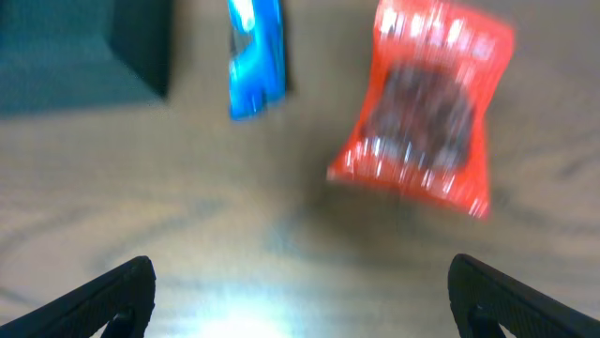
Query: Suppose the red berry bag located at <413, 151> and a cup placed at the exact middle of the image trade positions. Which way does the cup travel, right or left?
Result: right
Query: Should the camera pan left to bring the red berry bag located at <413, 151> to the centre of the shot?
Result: no
